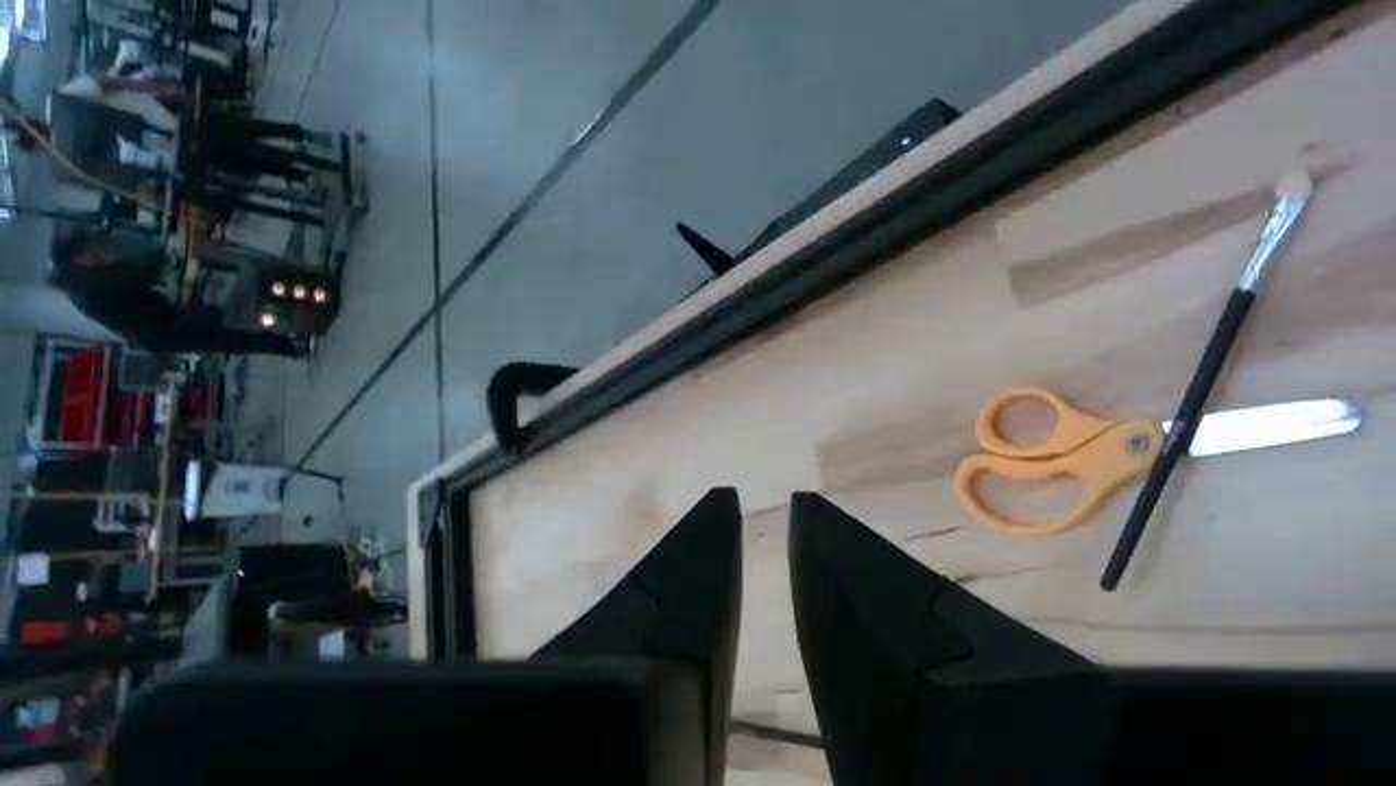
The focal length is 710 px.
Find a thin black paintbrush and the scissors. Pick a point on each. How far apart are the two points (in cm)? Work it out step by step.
Thin black paintbrush: pixel (1296, 184), depth ≈ 21.9 cm
Scissors: pixel (1098, 450), depth ≈ 25.3 cm
Difference in the image plane ≈ 9.6 cm
Depth difference = 25.3 − 21.9 = 3.4 cm
Total distance = √(difference in the image plane² + depth difference²) = √(9.6² + 3.4²) = 10.2 cm
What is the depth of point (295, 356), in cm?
495.5
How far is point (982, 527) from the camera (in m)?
0.288
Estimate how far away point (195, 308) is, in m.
4.213
